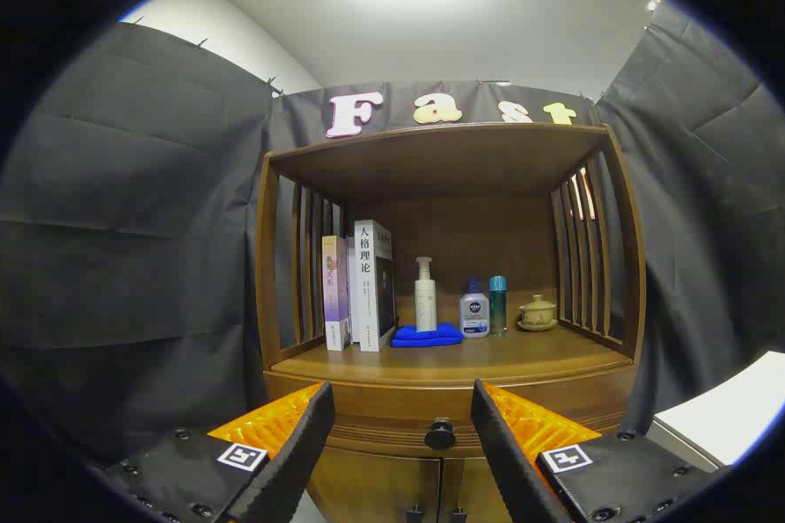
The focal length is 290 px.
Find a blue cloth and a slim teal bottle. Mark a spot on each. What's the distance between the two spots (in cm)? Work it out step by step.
Blue cloth: pixel (444, 337), depth: about 52.6 cm
Slim teal bottle: pixel (495, 279), depth: about 57.3 cm
Difference in the image plane: about 16.4 cm
Depth difference = 57.3 - 52.6 = 4.7 cm
Total distance = sqrt(difference in the image plane^2 + depth difference^2) = sqrt(16.4^2 + 4.7^2) = 17.1 cm
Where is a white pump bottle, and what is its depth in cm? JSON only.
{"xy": [425, 286], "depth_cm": 58.5}
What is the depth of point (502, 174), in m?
0.534
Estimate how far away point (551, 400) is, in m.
0.310
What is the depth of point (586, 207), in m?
0.451
